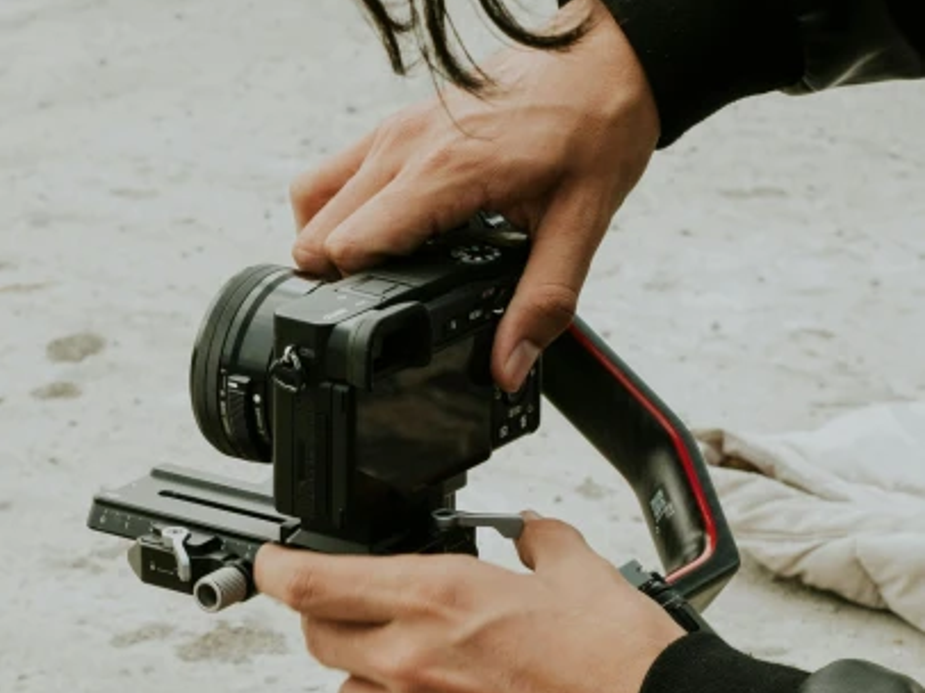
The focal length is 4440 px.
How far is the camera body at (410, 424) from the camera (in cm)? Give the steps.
Endpoints: (87, 518), (737, 546)
Actual span ≈ 19.3 cm
Span in pixels = sqrt((737 - 87)^2 + (546 - 518)^2) = 651 px
Depth = focal length * actual span / span in pixels = 4440 * 19.3 / 651 = 131.6 cm
